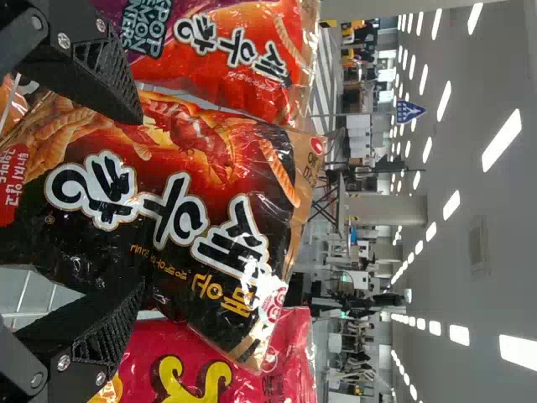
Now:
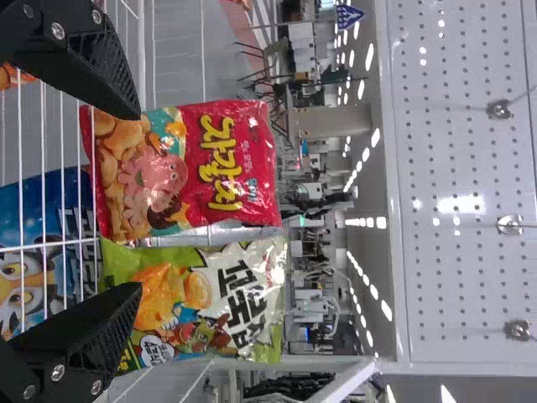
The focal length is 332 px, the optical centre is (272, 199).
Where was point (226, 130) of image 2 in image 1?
[214, 394]
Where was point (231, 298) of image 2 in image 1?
out of view
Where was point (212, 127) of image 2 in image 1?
[186, 384]
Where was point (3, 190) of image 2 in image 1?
out of view
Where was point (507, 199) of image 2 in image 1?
out of view
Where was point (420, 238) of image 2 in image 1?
out of view
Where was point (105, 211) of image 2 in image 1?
out of view
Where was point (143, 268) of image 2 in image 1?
out of view
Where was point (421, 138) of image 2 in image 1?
out of view
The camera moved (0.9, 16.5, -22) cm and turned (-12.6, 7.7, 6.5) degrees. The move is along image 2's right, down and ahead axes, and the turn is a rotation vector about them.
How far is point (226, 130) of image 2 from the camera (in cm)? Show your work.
In image 1: (214, 394)
Lens distortion: small
With the camera's turn undone = (214, 394) rotated by (12.6, -7.7, -6.5) degrees = (192, 317)
Shift in y = 317 - 130 = 187 px
Pixels from centre = 317 - 199 = 118 px
Depth = (focal length * move down - pixels from centre * move ahead) / shift = (332 * 16.5 - 118 * (-22)) / 187 = (5478 - (-2596)) / 187 = 8074 / 187 = 43.2 cm
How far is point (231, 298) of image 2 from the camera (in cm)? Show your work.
In image 1: out of view, so can't triangulate
Depth ≈ 39.9 cm
